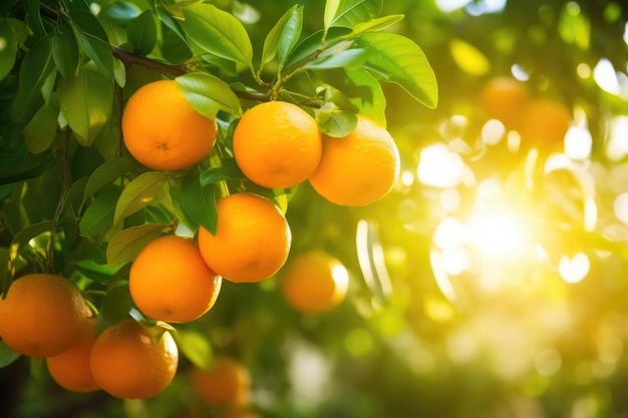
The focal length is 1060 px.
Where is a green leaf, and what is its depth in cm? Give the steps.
Pixel: (34, 80)
Endpoints: (21, 121), (48, 36)
Apparent span = sqrt((48 - 21)**2 + (121 - 36)**2) = 89 px
Actual span ~ 7.2 cm
Distance from the camera = focal length * actual span / apparent span = 1060 * 7.2 / 89 = 85.8 cm
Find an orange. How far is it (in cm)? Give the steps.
Pixel: (166, 127)
Endpoints: (129, 98), (204, 157)
Apparent span = sqrt((204 - 129)**2 + (157 - 98)**2) = 95 px
Actual span ~ 7.3 cm
Distance from the camera = focal length * actual span / apparent span = 1060 * 7.3 / 95 = 81.5 cm
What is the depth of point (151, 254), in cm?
84.6
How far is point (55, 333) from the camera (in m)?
0.897
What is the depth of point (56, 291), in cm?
91.5
